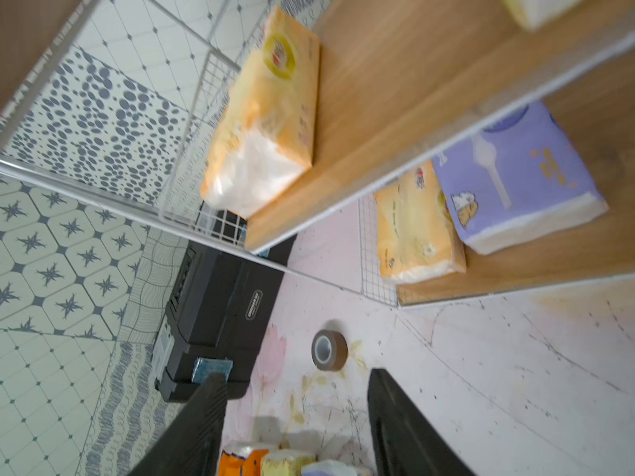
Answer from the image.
1. Is the spot at pixel 338,121 at a shallower depth than the purple box near 514,177? True or false?
true
2. Kindly provide the distance between the purple box near 514,177 and the spot at pixel 373,275. Give it in m. A rough figure will do. Digits only.
0.22
3. Given the spot at pixel 475,64 and the spot at pixel 208,192, return the one closer to the camera.
spot at pixel 475,64
4. Distance to the spot at pixel 373,275 exceeds distance to the spot at pixel 338,17 by how much? Give it in m. A rough figure will do. Digits only.
0.22
5. From the camera, how far is the spot at pixel 141,72? Give it in m. A rough figure will do. Digits only.
0.42
